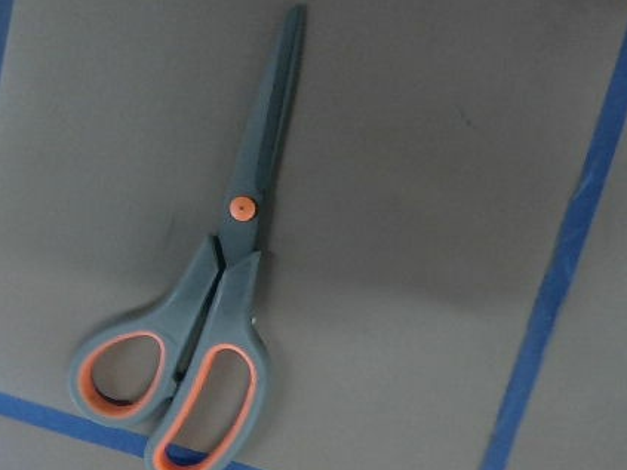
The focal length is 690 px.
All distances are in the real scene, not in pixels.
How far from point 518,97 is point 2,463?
0.268 metres

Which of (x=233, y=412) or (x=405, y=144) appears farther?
(x=233, y=412)

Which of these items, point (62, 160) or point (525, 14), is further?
point (62, 160)

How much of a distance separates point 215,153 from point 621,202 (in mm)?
160

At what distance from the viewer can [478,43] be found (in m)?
0.257

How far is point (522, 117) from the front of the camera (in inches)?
10.18

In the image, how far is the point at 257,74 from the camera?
270 mm

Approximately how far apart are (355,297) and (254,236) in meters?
0.047

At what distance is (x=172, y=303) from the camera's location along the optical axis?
28.0 centimetres

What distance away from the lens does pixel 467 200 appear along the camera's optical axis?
26.6 centimetres

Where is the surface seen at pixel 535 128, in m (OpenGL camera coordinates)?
(0.085, 0.041, -0.259)

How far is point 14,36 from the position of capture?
28.0 cm

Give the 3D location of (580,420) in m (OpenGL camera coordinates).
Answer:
(0.109, -0.076, -0.272)

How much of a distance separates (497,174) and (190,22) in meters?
0.132

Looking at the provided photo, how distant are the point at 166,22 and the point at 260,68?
0.131 feet

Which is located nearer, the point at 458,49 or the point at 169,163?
the point at 458,49

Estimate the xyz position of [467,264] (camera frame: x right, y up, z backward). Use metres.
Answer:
(0.061, -0.012, -0.269)

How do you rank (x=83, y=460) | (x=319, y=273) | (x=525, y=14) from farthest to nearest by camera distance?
1. (x=83, y=460)
2. (x=319, y=273)
3. (x=525, y=14)

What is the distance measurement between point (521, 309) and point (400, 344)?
0.165 feet

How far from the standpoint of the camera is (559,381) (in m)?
0.271

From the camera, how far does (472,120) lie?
261 millimetres

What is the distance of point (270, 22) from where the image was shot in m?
0.267

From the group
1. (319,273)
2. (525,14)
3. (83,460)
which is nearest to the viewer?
(525,14)
